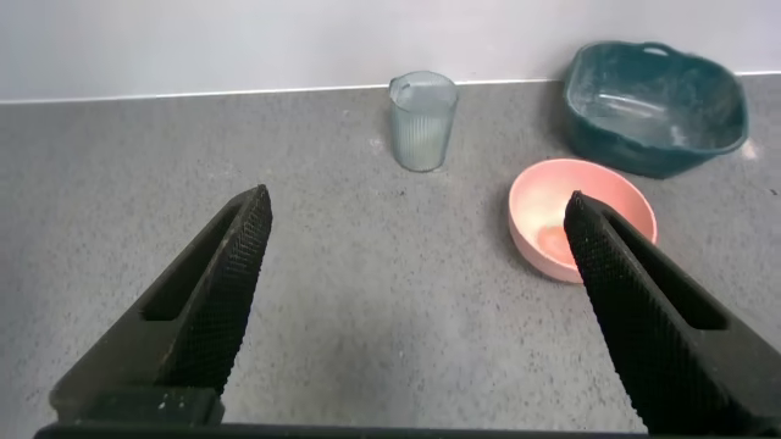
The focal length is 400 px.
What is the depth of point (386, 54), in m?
0.622
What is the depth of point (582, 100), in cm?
58.5
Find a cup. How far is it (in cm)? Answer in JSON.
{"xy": [422, 120], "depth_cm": 46.5}
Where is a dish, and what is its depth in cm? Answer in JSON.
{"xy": [720, 116], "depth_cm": 50.8}
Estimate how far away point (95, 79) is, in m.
0.651
